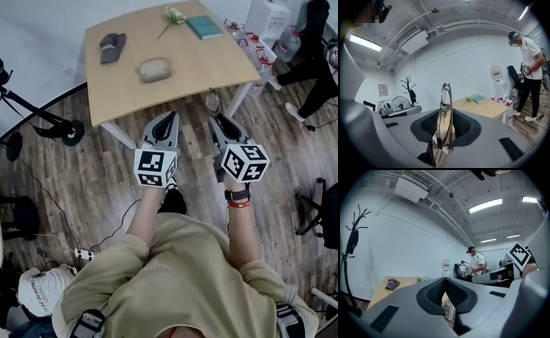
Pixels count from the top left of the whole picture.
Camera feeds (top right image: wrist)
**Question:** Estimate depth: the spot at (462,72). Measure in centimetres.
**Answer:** 148.7

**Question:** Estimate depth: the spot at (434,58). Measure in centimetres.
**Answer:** 174.1

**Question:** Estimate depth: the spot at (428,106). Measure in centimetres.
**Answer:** 175.2

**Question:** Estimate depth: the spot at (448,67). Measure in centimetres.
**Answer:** 159.9

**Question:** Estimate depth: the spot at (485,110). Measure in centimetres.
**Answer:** 52.1

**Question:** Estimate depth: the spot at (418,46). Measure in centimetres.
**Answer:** 155.5

